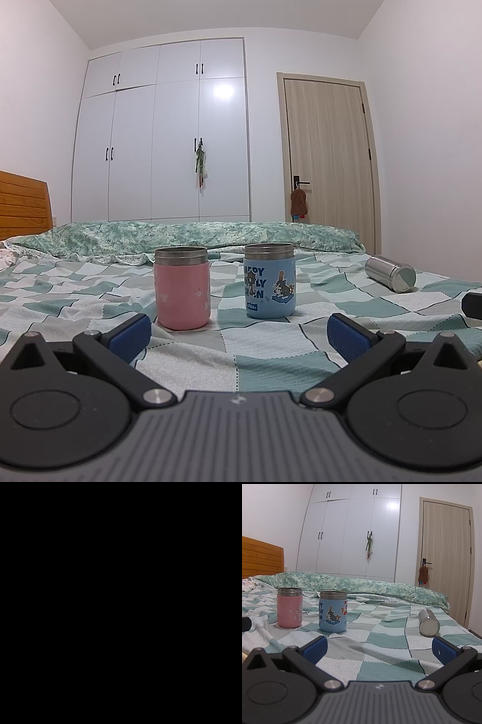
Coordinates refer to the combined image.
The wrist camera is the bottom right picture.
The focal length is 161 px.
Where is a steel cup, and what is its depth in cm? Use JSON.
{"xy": [429, 623], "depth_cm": 46.0}
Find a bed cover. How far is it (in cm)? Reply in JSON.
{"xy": [386, 644], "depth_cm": 37.7}
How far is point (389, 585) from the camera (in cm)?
122.6
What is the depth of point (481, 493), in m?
1.753
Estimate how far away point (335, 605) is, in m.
0.412
